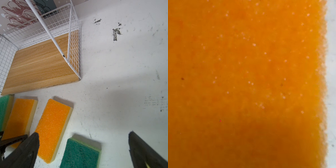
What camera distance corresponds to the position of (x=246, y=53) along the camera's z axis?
3.20 inches

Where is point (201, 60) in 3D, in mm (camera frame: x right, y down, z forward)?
(-18, -8, 78)

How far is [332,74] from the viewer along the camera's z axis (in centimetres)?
11.0

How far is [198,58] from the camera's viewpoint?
0.08m

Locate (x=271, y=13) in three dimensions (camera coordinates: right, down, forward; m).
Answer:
(0.007, -0.024, 0.082)

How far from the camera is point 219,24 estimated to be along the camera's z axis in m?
0.08

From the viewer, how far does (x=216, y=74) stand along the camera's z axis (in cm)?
7.9

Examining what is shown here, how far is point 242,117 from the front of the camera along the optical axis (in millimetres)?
81

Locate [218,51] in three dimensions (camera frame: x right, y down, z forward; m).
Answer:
(-0.012, -0.011, 0.079)

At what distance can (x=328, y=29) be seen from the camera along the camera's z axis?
10.9 cm

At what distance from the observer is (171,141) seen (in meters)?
0.08

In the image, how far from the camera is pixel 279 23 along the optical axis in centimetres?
8.3
